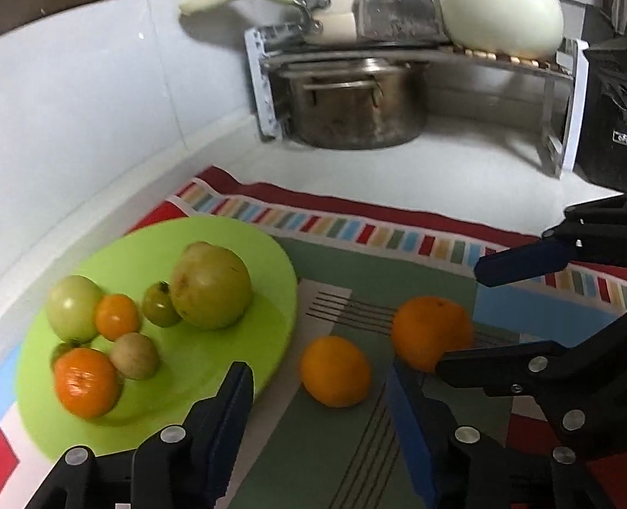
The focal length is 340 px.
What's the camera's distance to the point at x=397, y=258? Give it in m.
0.240 metres
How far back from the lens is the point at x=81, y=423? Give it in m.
0.144 metres
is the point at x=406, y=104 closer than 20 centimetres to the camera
No
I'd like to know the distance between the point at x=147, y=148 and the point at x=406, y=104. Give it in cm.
30.4 centimetres
